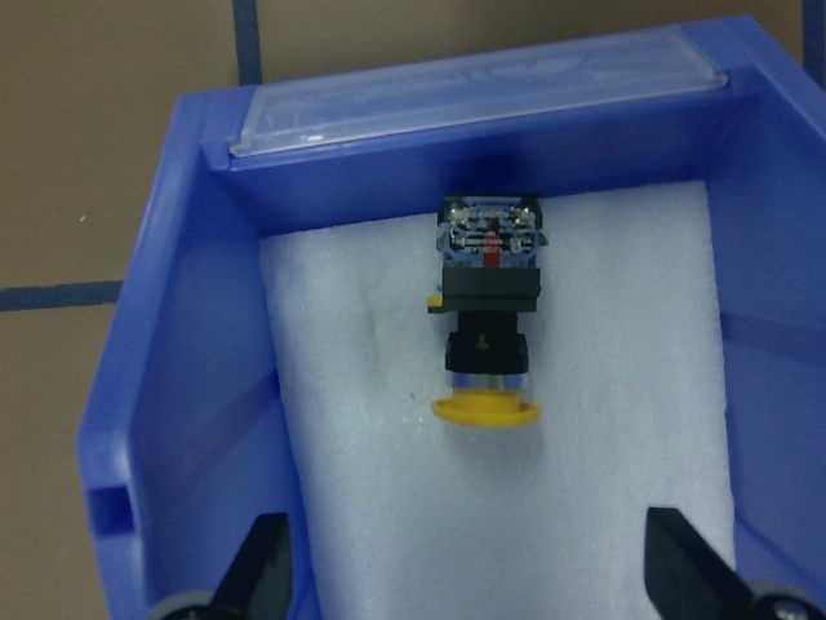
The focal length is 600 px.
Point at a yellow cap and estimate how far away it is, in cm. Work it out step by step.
Position in the image: (478, 407)
Edge pixels: (432, 405), (539, 410)
Apparent size = √((539 − 432)² + (410 − 405)²) = 107 px
True size ≈ 4.2 cm
Distance from the camera = focal length × true size ÷ apparent size = 600 × 4.2 ÷ 107 = 23.6 cm
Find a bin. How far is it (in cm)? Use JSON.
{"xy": [185, 455], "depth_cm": 17.6}
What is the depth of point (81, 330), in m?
0.28
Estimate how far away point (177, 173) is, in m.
0.20
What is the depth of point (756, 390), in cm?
22.5
